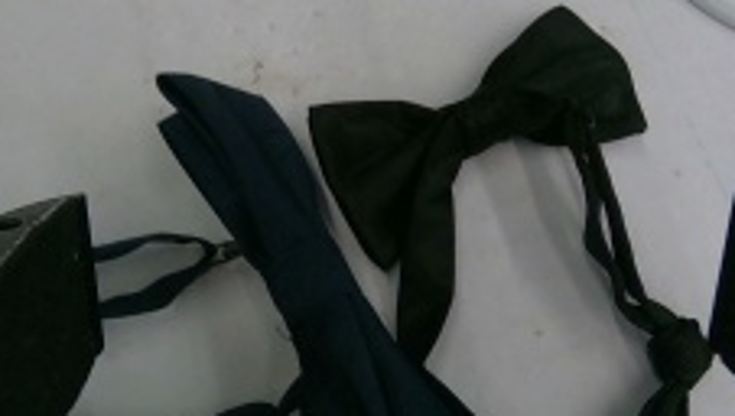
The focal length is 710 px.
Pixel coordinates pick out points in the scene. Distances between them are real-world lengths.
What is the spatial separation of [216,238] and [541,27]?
11.6 centimetres

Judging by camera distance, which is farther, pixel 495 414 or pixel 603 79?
pixel 603 79

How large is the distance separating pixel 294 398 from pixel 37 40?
5.27 inches

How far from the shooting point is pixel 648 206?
0.688 feet

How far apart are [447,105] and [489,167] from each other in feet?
0.08

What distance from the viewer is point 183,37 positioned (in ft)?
0.71

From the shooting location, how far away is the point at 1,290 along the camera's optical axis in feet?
0.23

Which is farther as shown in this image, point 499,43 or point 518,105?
point 499,43

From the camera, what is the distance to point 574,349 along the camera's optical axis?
0.19 m

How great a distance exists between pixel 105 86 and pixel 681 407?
0.593ft

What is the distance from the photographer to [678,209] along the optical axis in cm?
21.0

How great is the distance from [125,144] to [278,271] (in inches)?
2.79

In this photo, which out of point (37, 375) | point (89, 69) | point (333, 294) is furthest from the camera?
point (89, 69)

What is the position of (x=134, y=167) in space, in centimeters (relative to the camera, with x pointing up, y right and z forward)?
(1.2, -6.7, 19.9)

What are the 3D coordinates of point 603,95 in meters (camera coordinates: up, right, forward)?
(0.033, 0.068, 0.209)

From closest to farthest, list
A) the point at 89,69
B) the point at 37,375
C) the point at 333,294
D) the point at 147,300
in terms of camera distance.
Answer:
the point at 37,375 < the point at 333,294 < the point at 147,300 < the point at 89,69

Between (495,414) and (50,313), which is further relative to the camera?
(495,414)

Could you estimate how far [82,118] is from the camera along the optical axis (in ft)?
0.67

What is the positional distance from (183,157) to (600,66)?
0.407 feet

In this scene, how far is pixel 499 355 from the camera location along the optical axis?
18.9 centimetres

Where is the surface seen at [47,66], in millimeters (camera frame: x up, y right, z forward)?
(43, -97, 207)

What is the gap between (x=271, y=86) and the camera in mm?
212

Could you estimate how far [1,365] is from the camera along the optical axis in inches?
2.79
